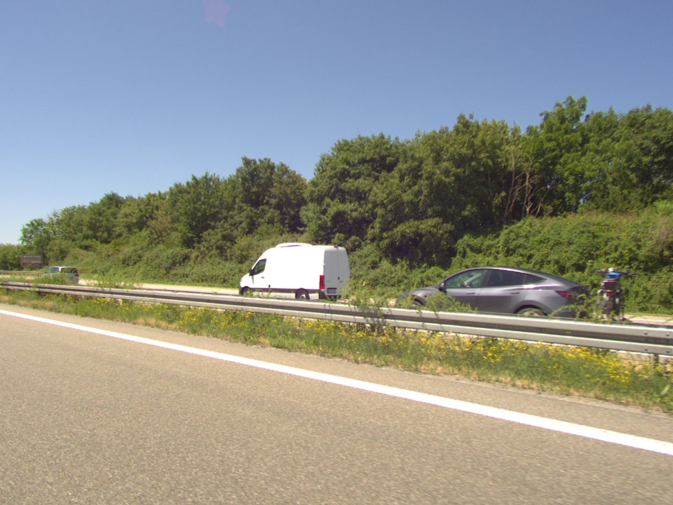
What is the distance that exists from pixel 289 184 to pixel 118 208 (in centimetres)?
3955

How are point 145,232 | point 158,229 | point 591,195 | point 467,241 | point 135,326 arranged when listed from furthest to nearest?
point 145,232 → point 158,229 → point 591,195 → point 467,241 → point 135,326

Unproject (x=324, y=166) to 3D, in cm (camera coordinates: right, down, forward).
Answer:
(-135, -863, 4985)

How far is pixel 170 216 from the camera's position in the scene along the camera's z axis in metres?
68.3

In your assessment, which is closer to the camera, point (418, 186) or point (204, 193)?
point (418, 186)

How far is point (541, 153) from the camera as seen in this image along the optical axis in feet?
129

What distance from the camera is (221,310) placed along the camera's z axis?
1188 cm

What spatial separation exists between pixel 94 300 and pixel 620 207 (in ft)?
105

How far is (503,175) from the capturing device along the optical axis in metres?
37.7

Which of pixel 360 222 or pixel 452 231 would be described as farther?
pixel 360 222

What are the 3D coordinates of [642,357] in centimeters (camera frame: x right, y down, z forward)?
(409, 137, 660)

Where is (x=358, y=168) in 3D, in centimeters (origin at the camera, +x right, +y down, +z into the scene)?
(184, -699, 4157)

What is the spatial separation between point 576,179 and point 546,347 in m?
35.9

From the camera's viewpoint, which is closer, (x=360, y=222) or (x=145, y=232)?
(x=360, y=222)

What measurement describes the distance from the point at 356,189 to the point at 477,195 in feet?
31.9

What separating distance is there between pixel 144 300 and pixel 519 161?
33.2 meters

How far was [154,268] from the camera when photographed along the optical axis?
183ft

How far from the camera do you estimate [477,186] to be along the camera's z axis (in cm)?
3360

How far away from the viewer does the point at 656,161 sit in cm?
3776

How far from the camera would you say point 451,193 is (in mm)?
33688

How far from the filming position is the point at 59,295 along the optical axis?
60.9ft

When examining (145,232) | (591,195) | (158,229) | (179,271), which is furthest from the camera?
(145,232)

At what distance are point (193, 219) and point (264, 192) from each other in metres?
9.35
